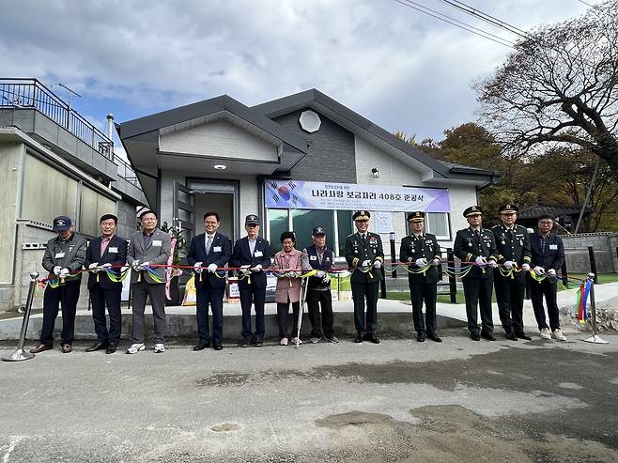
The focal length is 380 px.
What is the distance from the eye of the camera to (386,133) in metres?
11.2

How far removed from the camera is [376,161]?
37.9 feet

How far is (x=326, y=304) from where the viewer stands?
5465mm

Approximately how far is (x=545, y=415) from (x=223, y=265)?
392cm

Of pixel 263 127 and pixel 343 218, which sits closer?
pixel 263 127

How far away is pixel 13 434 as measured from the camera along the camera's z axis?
8.17ft

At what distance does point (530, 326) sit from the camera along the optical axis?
645 centimetres

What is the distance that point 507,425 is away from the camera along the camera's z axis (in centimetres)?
267

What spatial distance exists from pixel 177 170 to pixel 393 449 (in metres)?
8.28

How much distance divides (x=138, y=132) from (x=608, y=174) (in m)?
24.8

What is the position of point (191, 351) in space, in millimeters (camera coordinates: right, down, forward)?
(-1512, 1542, 4863)

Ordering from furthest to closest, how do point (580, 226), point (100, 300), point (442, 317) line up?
point (580, 226), point (442, 317), point (100, 300)

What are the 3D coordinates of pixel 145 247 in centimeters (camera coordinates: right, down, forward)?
(-222, 22, 514)

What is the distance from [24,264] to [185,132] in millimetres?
3924

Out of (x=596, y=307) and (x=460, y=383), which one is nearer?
(x=460, y=383)

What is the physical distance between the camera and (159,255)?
5.11 metres

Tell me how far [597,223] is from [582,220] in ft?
5.47

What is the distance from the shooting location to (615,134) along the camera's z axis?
59.0 feet

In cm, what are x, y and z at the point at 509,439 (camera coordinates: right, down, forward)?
(130, 135, 246)

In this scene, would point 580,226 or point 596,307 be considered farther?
point 580,226

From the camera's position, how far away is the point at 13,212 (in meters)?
6.47

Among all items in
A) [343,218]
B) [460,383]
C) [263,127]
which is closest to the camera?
[460,383]

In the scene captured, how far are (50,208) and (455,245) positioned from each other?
762 centimetres
